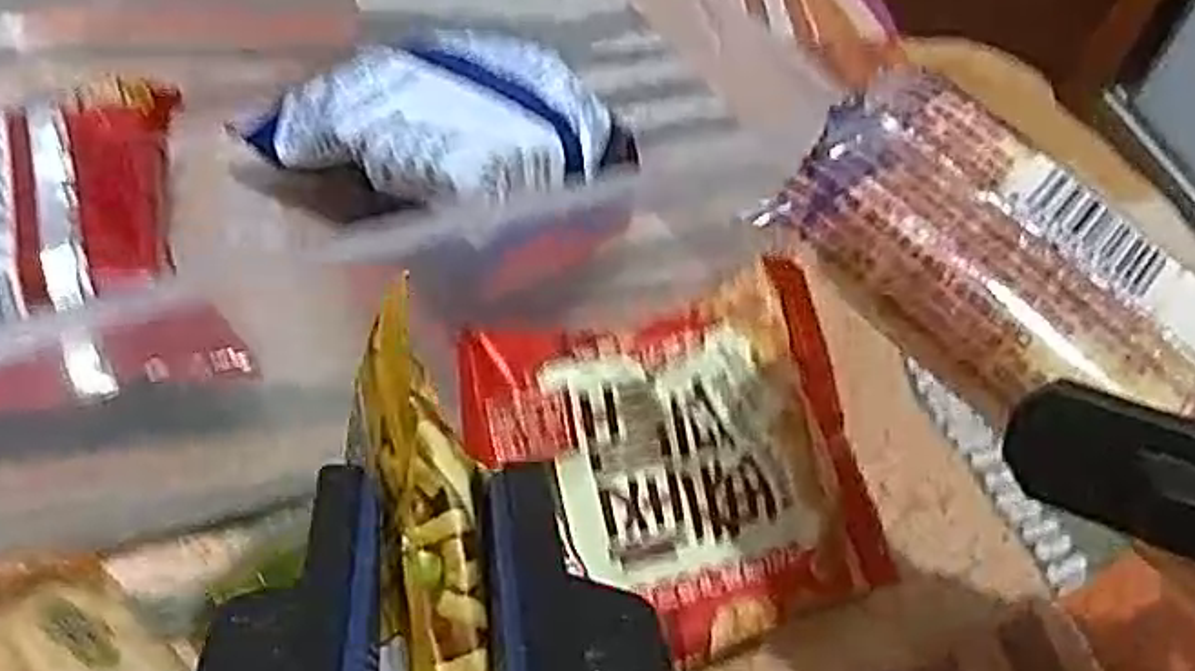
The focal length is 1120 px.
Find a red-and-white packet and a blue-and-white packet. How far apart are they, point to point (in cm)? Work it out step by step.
Red-and-white packet: at (30, 217), depth ≈ 25.6 cm
Blue-and-white packet: at (439, 124), depth ≈ 27.9 cm
Offset across the image ≈ 10.1 cm
Depth offset = 27.9 - 25.6 = 2.3 cm
Straight-line distance = sqrt(offset across the image^2 + depth offset^2) = sqrt(10.1^2 + 2.3^2) = 10.4 cm
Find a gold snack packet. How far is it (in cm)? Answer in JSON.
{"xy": [428, 591], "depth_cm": 10.3}
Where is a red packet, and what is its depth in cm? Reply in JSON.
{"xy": [673, 464], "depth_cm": 22.5}
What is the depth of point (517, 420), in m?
0.223
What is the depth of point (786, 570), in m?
0.222
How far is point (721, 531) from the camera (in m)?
0.222
